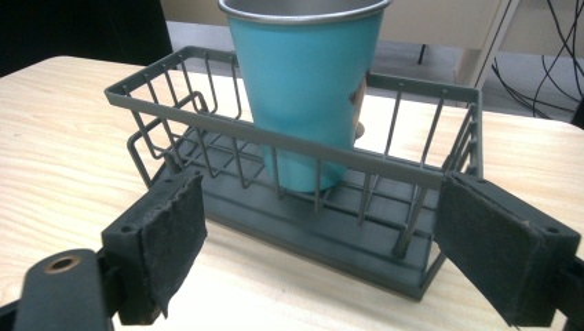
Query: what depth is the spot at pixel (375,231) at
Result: Around 20.5 centimetres.
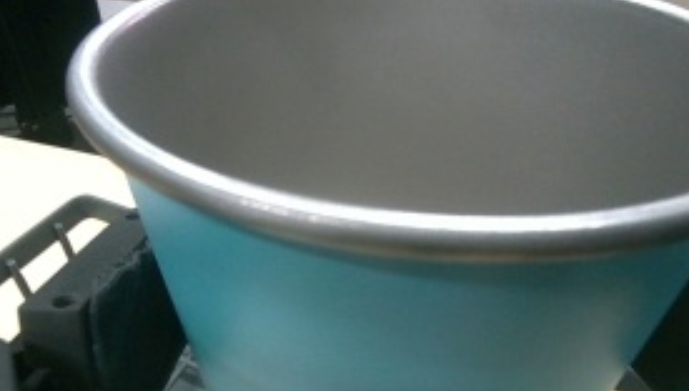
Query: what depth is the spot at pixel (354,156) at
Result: Around 12.2 centimetres.
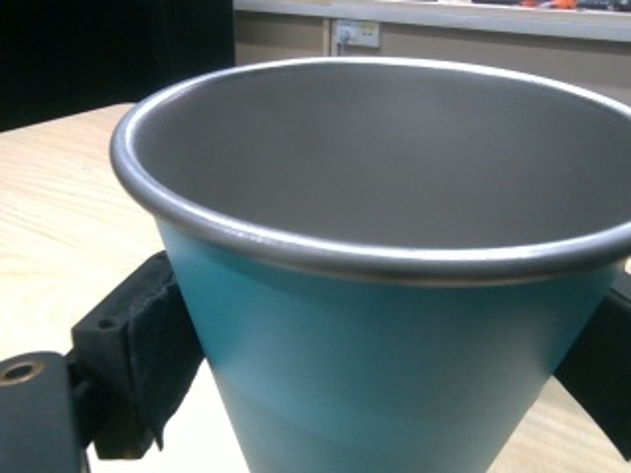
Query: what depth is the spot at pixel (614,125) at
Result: Around 7.1 centimetres.
